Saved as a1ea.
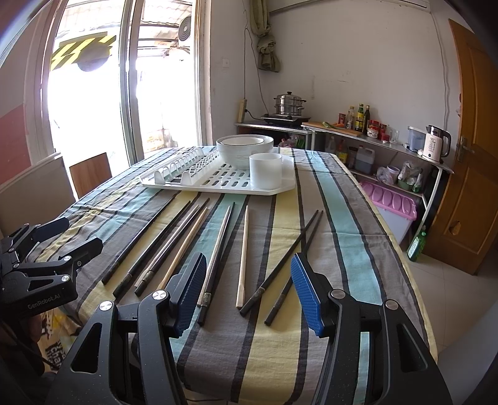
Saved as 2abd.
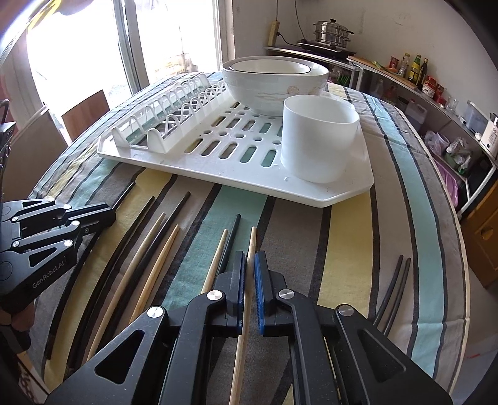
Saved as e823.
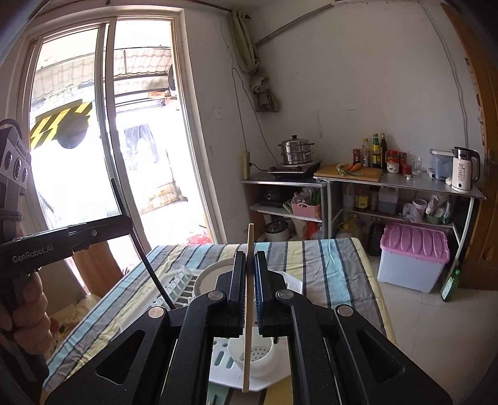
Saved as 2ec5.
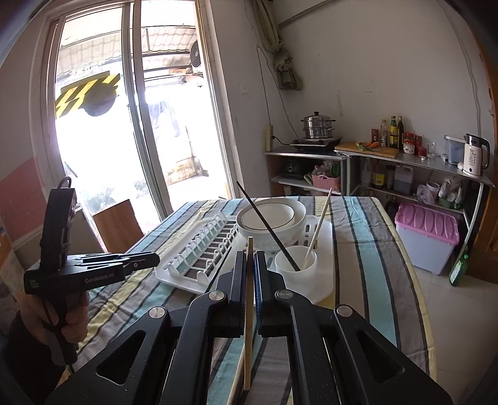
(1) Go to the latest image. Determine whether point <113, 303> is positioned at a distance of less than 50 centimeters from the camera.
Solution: Yes
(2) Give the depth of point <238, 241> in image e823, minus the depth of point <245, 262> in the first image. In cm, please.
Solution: 148.9 centimeters
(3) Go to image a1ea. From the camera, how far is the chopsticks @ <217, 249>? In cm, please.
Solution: 25.3 centimeters
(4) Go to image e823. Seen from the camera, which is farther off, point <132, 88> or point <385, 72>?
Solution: Point <132, 88>
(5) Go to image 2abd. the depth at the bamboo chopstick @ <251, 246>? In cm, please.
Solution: 13.9 centimeters
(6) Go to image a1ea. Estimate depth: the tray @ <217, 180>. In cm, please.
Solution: 44.2 centimeters
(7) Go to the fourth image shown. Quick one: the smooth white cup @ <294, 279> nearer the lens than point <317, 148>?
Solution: Yes
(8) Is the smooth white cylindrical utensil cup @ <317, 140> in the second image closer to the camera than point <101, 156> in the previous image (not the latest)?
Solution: Yes
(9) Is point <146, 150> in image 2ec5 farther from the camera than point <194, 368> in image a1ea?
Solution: Yes
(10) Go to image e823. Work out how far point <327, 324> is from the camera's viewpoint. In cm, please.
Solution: 6.2 centimeters
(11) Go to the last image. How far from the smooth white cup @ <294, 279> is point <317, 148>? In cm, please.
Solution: 125.0 centimeters
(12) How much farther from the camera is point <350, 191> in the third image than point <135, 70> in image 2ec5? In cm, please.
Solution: 46.0 centimeters
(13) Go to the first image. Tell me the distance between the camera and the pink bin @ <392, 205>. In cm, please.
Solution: 108.0 centimeters
